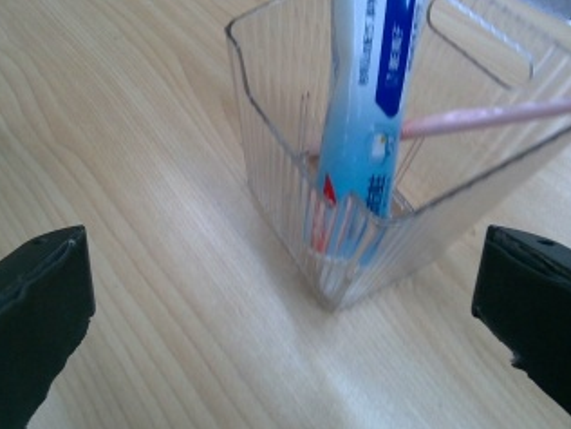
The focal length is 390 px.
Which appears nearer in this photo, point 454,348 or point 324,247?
point 324,247

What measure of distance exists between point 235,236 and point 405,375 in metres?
0.11

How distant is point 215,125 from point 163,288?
12.1 centimetres

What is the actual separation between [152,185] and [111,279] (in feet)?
0.21

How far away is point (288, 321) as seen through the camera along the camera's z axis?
0.674 feet

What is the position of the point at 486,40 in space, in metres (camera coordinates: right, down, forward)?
(0.159, -0.138, 0.327)

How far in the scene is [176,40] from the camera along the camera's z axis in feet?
1.04

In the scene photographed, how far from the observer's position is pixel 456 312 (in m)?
0.21

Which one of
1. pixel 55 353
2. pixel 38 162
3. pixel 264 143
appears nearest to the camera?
pixel 55 353

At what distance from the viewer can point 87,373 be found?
0.19m

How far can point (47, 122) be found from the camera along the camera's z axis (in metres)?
0.27

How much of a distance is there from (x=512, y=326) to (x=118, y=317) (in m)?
0.18

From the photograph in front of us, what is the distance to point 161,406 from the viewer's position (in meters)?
0.18

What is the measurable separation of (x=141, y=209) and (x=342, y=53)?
0.15 metres

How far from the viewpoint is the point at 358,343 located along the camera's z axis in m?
0.20

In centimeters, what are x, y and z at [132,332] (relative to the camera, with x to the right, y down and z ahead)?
(-8.0, 6.1, 19.8)

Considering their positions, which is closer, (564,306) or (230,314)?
(564,306)

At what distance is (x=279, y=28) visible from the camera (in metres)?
0.18

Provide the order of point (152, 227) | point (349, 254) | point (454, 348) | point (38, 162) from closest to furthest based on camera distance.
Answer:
point (349, 254) < point (454, 348) < point (152, 227) < point (38, 162)

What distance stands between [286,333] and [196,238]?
75mm

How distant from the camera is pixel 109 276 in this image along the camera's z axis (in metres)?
0.21

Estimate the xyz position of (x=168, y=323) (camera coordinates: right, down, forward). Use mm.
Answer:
(-61, 57, 202)

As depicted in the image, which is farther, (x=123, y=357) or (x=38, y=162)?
(x=38, y=162)
